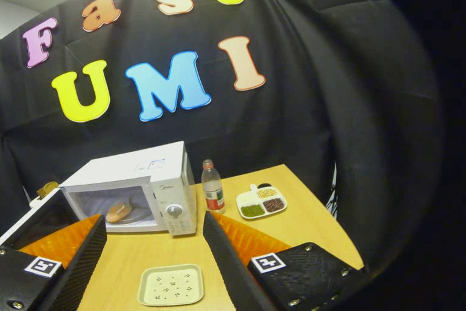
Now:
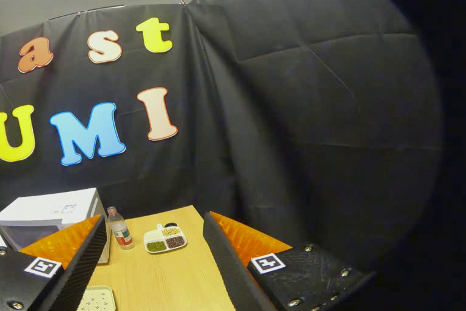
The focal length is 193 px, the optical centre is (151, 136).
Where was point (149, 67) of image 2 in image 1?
[224, 18]
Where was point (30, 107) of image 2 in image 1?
[102, 62]
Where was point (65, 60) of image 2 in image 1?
[133, 15]
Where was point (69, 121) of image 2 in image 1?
[147, 72]
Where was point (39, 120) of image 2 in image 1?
[113, 74]
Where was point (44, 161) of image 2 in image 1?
[121, 118]
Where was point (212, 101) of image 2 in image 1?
[295, 51]
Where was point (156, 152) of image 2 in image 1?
[244, 103]
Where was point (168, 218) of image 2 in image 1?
[260, 179]
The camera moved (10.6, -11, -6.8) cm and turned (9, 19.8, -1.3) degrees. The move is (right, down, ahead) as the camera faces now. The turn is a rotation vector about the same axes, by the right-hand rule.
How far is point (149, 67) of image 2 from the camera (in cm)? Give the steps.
Match in image 1: (224, 18)
Lens distortion: too large to triangulate
Depth ≈ 97.3 cm
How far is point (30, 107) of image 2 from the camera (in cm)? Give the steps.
Match in image 1: (102, 62)
Lens distortion: too large to triangulate
Depth ≈ 84.6 cm
